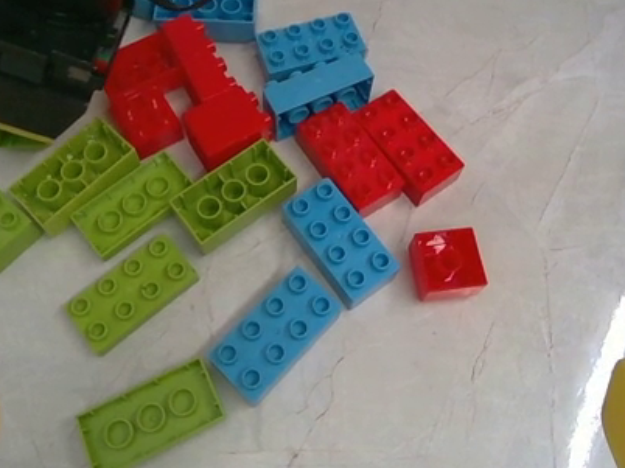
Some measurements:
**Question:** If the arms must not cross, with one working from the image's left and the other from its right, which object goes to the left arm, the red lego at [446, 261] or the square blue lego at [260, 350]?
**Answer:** The square blue lego.

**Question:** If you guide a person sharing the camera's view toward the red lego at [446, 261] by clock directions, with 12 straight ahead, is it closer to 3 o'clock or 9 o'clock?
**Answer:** 3 o'clock.

